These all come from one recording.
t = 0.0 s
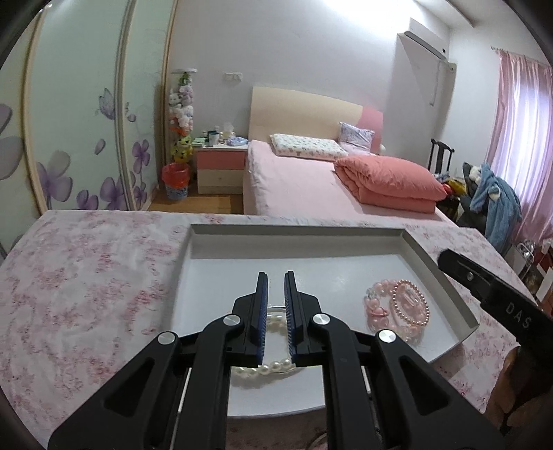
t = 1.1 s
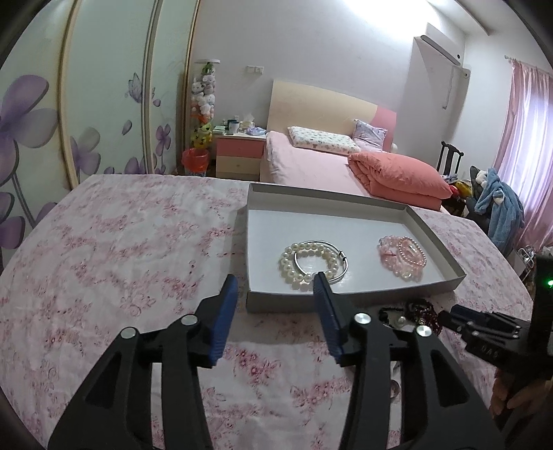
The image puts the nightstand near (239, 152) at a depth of 1.9 m.
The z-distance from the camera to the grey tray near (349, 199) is 0.4 m.
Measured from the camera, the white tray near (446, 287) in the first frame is 0.2 m away.
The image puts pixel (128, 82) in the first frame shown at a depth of 0.9 m.
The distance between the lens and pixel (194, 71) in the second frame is 1.6 m.
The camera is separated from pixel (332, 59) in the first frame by 1.7 m.
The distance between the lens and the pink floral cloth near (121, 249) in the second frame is 0.2 m.
